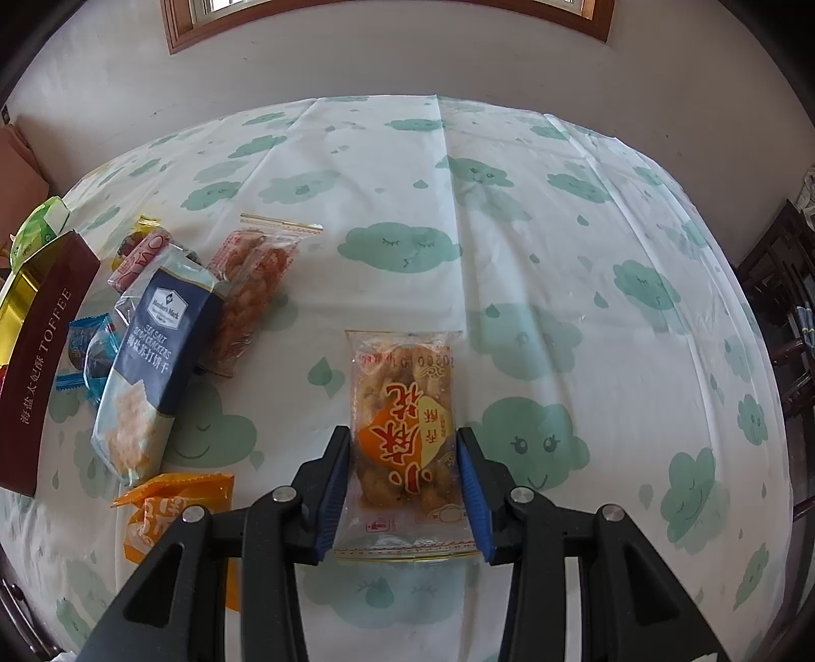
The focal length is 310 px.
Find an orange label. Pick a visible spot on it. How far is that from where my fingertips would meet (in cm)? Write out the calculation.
Where the fingertips would meet: pixel (403, 438), depth ≈ 12.9 cm
Orange label: pixel (406, 435), depth ≈ 10.8 cm
Forward = object depth - fingertip depth = 10.8 - 12.9 = -2.1 cm
Right of the fingertips ≈ 0.1 cm
Down from the fingertips ≈ -0.7 cm
Straight-line distance = sqrt(forward^2 + right^2 + down^2) = sqrt((-2.1)^2 + 0.1^2 + (-0.7)^2) = 2.2 cm
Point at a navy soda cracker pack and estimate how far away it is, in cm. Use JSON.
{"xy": [177, 313], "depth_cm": 11.5}
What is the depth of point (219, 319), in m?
0.134
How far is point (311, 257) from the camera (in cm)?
17.7
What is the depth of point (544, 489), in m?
0.117
